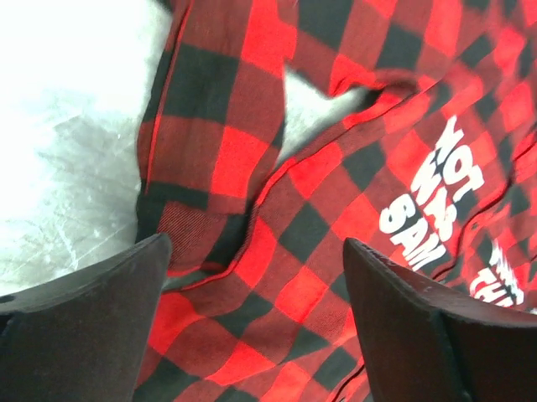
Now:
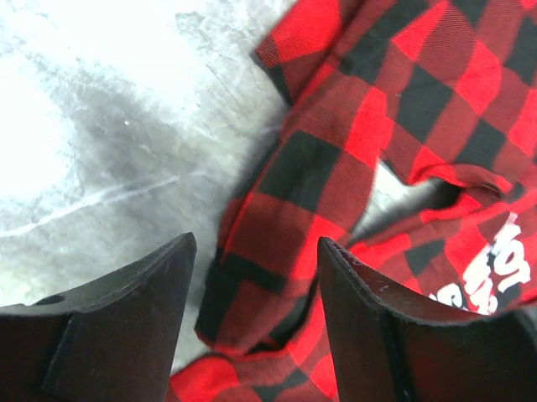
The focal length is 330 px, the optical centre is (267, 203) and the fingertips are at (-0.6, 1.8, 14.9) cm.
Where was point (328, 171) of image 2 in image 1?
[230, 82]
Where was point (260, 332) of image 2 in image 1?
[199, 252]
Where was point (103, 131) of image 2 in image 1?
out of view
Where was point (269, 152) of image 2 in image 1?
[159, 69]
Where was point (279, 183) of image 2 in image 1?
[184, 103]
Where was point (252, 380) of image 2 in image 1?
[210, 309]
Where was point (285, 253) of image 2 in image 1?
[206, 168]
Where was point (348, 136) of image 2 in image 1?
[243, 43]
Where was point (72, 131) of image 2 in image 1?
out of view
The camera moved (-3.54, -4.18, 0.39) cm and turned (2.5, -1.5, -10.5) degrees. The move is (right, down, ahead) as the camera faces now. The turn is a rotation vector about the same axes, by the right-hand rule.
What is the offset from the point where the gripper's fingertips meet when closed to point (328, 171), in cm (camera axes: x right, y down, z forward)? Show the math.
Same point in image 1: (230, 82)
Lens distortion: small
Without the rotation = (230, 82) rotated by (-2.5, 1.5, 10.5) degrees = (260, 94)
Parallax in y = 94 - 171 = -77 px
Pixels from centre = 94 - 203 = -109 px
Depth = (focal length * move down - pixels from centre * move ahead) / parallax = (330 * (-4.18) - (-109) * 0.39) / (-77) = (-1379.4 - (-42.51)) / (-77) = -1336.89 / (-77) = 17.4 cm
Right of the camera = (x - centre x) * depth / focal length = (328 - 267) * 17.4 / 330 = 3.2 cm
Down from the camera = (y - centre y) * depth / focal length = (171 - 203) * 17.4 / 330 = -1.7 cm
Offset = (right, down, depth) - fingertips = (3.2, -1.7, 17.4) - (-0.6, 1.8, 14.9) = (3.8, -3.5, 2.5) cm
Between the fingers? no
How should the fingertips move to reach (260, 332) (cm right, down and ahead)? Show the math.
Same point in image 1: (199, 252)
Lens distortion: small
Without the rotation = (199, 252) rotated by (-2.5, 1.5, 10.5) degrees = (198, 254)
Parallax in y = 254 - 332 = -78 px
Pixels from centre = 254 - 203 = 51 px
Depth = (focal length * move down - pixels from centre * move ahead) / parallax = (330 * (-4.18) - 51 * 0.39) / (-78) = (-1379.4 - 19.89) / (-78) = -1399.29 / (-78) = 17.9 cm
Right of the camera = (x - centre x) * depth / focal length = (260 - 267) * 17.9 / 330 = -0.4 cm
Down from the camera = (y - centre y) * depth / focal length = (332 - 203) * 17.9 / 330 = 7.0 cm
Offset = (right, down, depth) - fingertips = (-0.4, 7.0, 17.9) - (-0.6, 1.8, 14.9) = (0.2, 5.2, 3.0) cm
Between the fingers? no
